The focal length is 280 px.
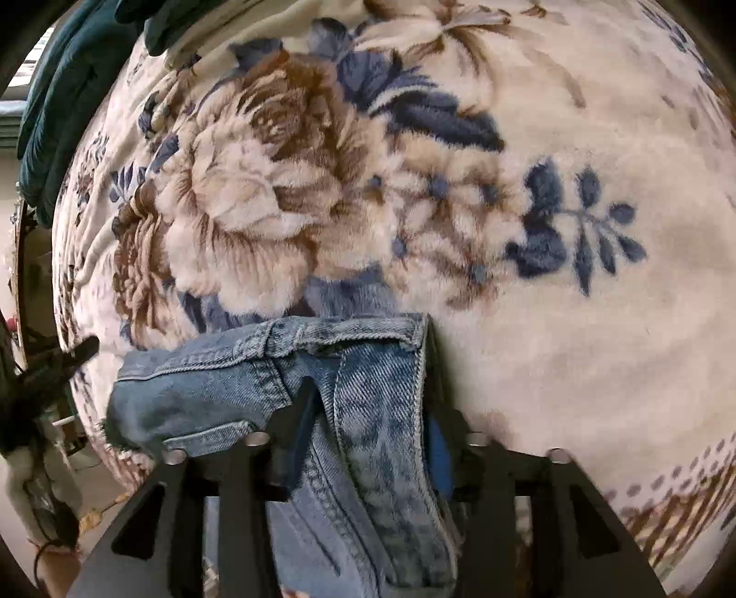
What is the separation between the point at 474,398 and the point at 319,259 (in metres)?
0.106

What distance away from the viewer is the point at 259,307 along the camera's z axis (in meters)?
0.157

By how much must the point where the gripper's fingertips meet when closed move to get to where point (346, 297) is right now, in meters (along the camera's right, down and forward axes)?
(-0.012, -0.043, 0.010)

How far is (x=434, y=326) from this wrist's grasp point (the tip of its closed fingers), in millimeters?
41

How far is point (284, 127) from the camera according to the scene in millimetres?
135

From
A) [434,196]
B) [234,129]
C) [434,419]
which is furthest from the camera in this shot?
[234,129]

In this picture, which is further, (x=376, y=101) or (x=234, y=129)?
(x=234, y=129)

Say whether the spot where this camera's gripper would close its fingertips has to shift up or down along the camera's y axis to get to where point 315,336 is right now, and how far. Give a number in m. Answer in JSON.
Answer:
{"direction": "up", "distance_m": 0.026}

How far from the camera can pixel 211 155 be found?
0.491 ft

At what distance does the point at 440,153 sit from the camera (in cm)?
11.3

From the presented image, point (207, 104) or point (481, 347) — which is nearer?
point (481, 347)

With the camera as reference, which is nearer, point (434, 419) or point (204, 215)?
point (434, 419)

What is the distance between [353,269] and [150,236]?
0.184m

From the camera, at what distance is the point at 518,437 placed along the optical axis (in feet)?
0.404

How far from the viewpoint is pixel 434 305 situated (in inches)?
5.11

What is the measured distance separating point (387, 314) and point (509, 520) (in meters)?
0.102

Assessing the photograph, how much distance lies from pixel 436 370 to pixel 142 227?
25.9cm

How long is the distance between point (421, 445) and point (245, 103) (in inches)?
8.66

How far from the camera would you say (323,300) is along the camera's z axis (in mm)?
143

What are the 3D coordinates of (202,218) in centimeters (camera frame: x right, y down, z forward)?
(-11.2, -6.1, 15.8)

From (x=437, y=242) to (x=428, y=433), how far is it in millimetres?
82

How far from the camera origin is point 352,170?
13.1 centimetres

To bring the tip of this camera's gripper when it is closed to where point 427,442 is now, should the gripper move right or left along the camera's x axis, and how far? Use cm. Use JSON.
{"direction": "right", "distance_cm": 2.1}

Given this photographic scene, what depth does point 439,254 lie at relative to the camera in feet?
0.410

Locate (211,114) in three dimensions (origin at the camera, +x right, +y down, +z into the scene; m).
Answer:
(-0.116, -0.144, 0.146)

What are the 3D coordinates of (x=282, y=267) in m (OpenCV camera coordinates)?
(-0.047, -0.023, 0.149)

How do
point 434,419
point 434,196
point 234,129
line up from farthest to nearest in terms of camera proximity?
point 234,129
point 434,196
point 434,419
